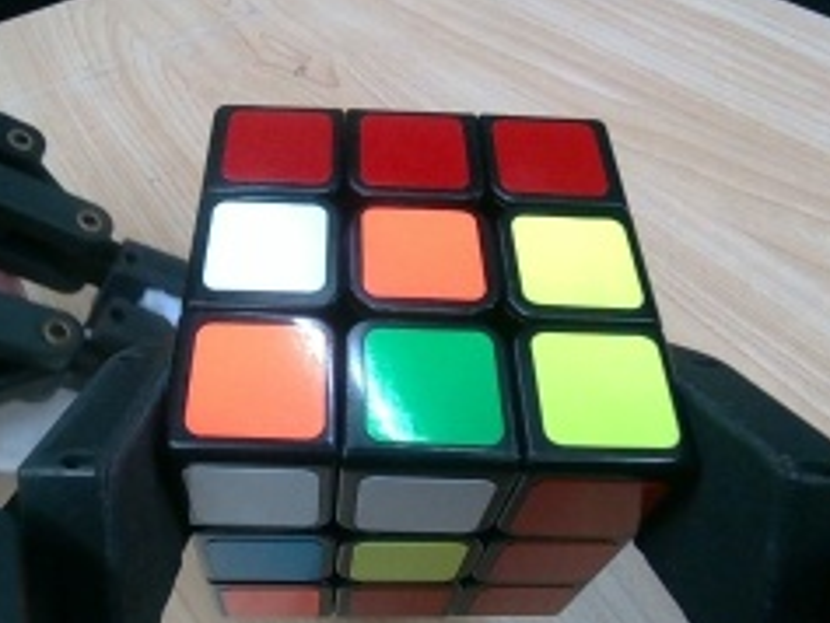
### Distance of the colour cube from the lens in centimetres? A rough figure will do. Leave out the unit.
7

### How wide do my fingers need to spread to hold the colour cube in centimetres? A rough figure will do. Leave out the unit.
5

